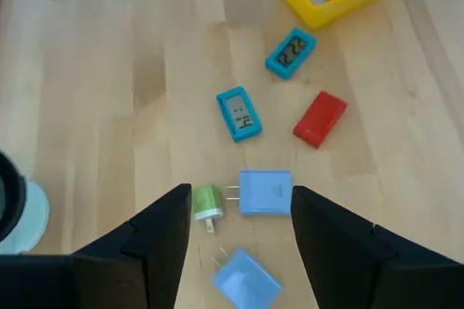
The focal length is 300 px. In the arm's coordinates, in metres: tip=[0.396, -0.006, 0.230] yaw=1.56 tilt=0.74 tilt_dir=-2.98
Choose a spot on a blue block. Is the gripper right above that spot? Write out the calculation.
Blue block: at (290, 54)
Going straight down, the gripper lands at: (256, 241)
Error right in the picture ~ 0.056 m
Error up in the picture ~ 0.226 m
Picture right, in the arm's axes = (cos(yaw), sin(yaw)) = (cos(1.56), sin(1.56)) = (0.011, 1.000)
Picture up, in the arm's axes = (-sin(yaw), cos(yaw)) = (-1.000, 0.011)
Move = error right * picture right + error up * picture up = 0.056 * (0.011, 1.000) + 0.226 * (-1.000, 0.011) = (-0.225, 0.058) m
New position = tip + move = (0.396, -0.006) + (-0.225, 0.058) = (0.171, 0.052) m
Length of the move = sqrt((-0.225)**2 + 0.058**2) = 0.232 m
Lined up (within 0.02 m)? 0.232 >= 0.02, so no
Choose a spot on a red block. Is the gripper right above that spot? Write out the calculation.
Red block: at (322, 116)
Going straight down, the gripper lands at: (256, 241)
Error right in the picture ~ 0.083 m
Error up in the picture ~ 0.135 m
Picture right, in the arm's axes = (cos(yaw), sin(yaw)) = (cos(1.56), sin(1.56)) = (0.011, 1.000)
Picture up, in the arm's axes = (-sin(yaw), cos(yaw)) = (-1.000, 0.011)
Move = error right * picture right + error up * picture up = 0.083 * (0.011, 1.000) + 0.135 * (-1.000, 0.011) = (-0.134, 0.084) m
New position = tip + move = (0.396, -0.006) + (-0.134, 0.084) = (0.262, 0.078) m
Length of the move = sqrt((-0.134)**2 + 0.084**2) = 0.158 m
Lined up (within 0.02 m)? 0.158 >= 0.02, so no
